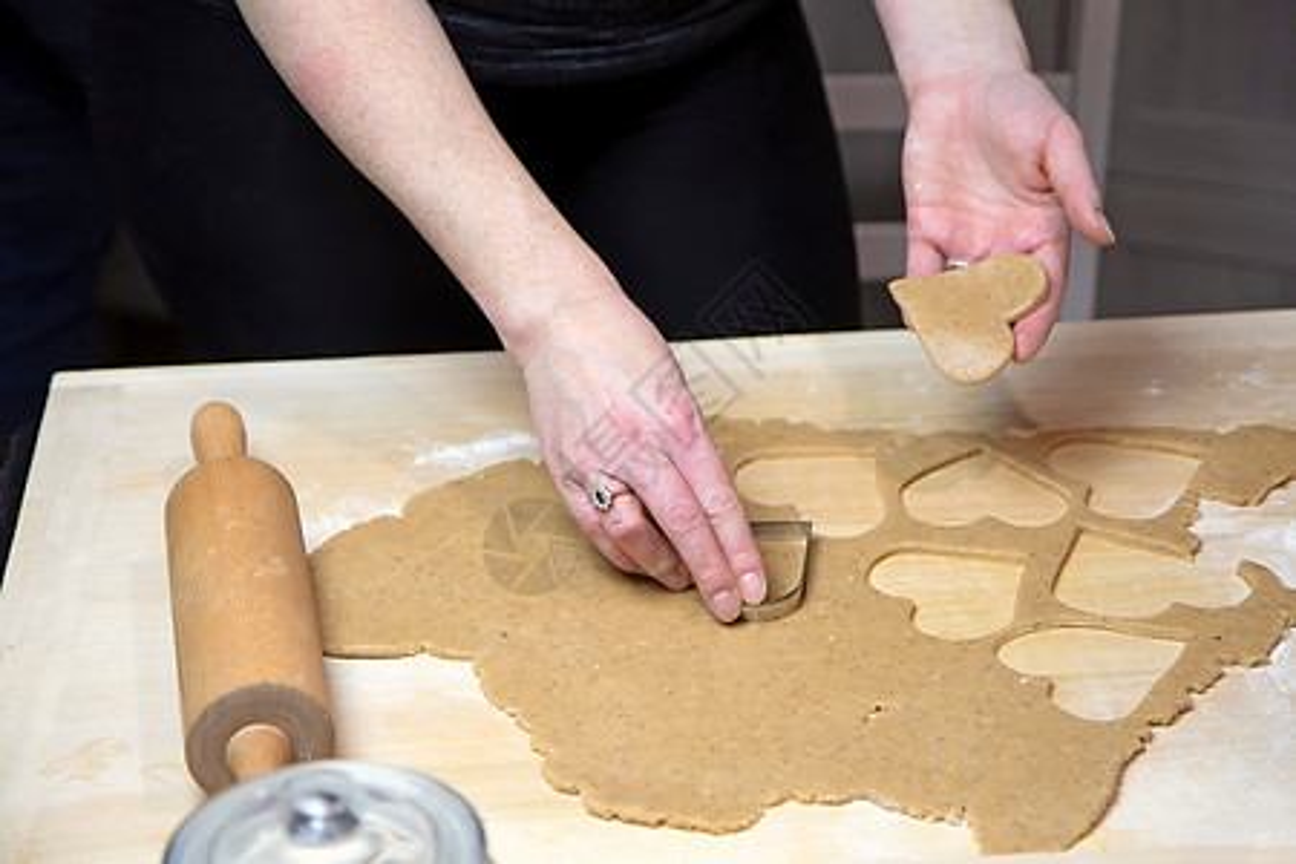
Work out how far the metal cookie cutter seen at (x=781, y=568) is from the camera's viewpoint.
126cm
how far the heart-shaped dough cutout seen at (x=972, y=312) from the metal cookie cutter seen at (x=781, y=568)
19cm
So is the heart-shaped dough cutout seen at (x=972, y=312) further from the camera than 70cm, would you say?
Yes
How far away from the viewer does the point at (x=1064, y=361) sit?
149cm
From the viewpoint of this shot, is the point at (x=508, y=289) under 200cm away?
Yes
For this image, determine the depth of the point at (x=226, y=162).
154cm
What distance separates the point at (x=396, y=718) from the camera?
117cm
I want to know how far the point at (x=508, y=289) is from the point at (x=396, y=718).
24cm
